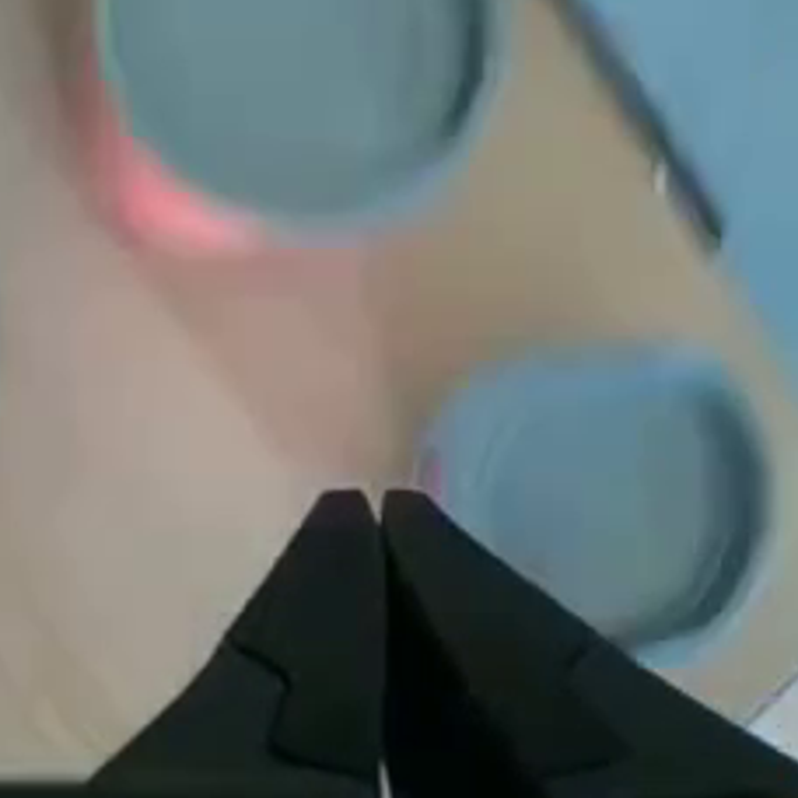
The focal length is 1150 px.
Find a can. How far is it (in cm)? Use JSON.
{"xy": [295, 47], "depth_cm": 17.1}
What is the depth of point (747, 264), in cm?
139.3
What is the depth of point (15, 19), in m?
0.215
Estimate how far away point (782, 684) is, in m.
0.261
